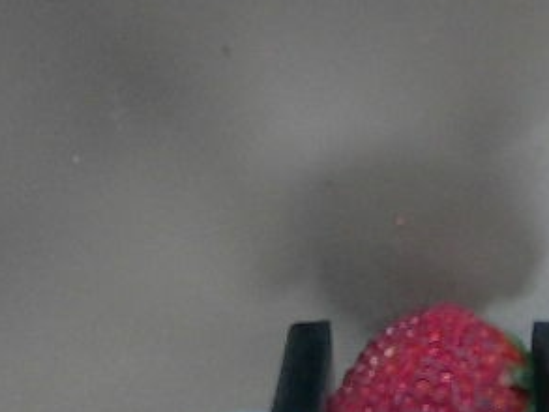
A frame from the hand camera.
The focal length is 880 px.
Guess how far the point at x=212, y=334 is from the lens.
16.8cm
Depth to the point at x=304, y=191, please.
14.7cm
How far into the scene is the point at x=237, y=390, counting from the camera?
17.6cm
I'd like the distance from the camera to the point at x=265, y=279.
15.9cm
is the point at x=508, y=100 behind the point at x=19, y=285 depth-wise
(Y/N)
N
